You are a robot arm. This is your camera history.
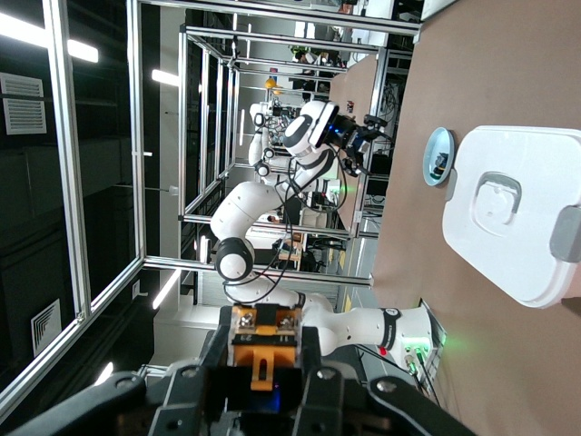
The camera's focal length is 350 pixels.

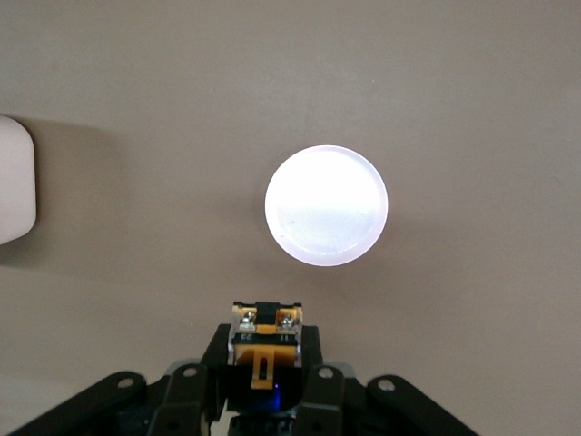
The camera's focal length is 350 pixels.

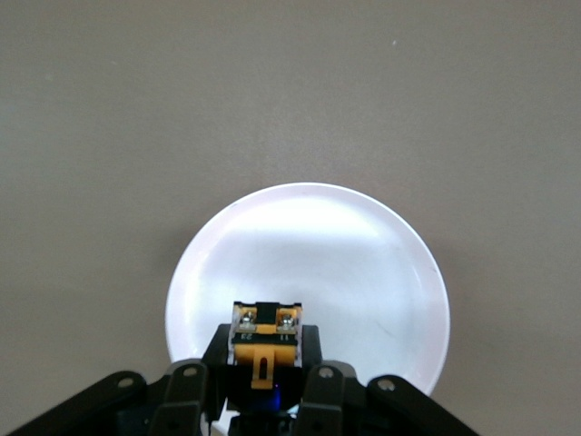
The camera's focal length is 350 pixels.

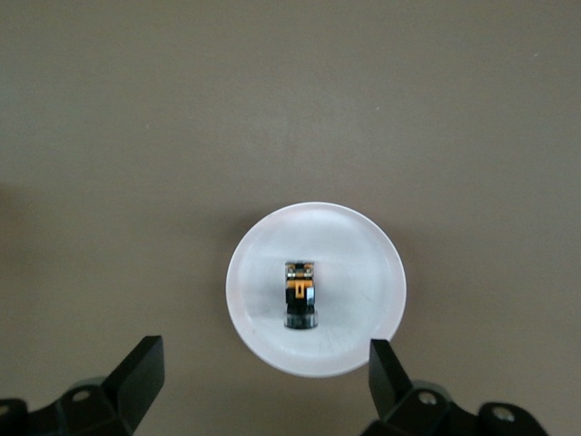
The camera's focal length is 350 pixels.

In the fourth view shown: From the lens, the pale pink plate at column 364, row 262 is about 363 mm away.
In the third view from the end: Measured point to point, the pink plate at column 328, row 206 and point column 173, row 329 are 346 mm apart.
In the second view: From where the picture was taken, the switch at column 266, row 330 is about 138 mm away.
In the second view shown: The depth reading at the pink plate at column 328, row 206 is 541 mm.
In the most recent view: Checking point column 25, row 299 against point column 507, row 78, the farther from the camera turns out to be point column 25, row 299.
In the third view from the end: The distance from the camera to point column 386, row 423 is 101 mm.
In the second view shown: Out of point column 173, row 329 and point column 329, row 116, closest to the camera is point column 329, row 116.
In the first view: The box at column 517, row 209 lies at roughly 512 mm from the camera.
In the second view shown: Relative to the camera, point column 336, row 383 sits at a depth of 113 mm.
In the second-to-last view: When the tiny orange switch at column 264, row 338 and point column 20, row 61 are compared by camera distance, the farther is point column 20, row 61.
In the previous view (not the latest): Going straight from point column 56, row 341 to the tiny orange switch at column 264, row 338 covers 212 mm.
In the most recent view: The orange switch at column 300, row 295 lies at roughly 343 mm from the camera.
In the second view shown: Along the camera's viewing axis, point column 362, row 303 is 573 mm out.
